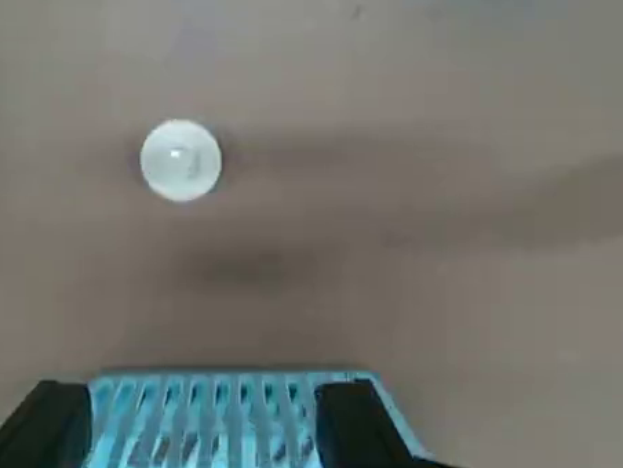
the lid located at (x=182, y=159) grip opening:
6 centimetres
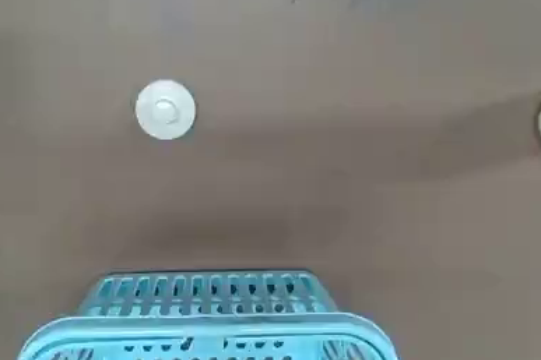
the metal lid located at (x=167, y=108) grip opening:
6 centimetres
